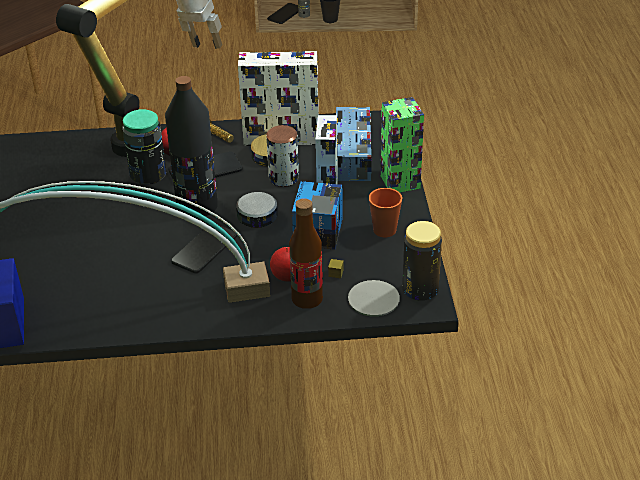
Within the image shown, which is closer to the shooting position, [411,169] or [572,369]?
[411,169]

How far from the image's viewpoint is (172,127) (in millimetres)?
2241

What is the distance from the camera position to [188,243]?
230.0 centimetres

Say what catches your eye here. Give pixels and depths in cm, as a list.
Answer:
- cup [385, 211]: 226.1 cm

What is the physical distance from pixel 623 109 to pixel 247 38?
4.505ft

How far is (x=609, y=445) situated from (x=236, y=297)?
40.99 inches

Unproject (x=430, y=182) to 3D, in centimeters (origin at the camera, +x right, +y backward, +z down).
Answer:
(33.8, -345.8, -17.6)

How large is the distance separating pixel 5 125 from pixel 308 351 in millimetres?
1471

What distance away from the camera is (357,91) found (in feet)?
12.679

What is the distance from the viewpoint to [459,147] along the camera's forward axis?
11.805 feet

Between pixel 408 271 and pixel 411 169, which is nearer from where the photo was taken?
pixel 408 271

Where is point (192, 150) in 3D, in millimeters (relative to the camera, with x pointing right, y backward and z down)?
(-256, -2267, -180)

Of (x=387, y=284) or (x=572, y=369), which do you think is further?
(x=572, y=369)

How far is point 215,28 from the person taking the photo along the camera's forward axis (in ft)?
8.778

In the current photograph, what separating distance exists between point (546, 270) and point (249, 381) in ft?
2.959

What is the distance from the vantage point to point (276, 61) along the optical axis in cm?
245.3

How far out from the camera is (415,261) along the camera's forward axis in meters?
2.101

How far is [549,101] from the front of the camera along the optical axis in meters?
3.794
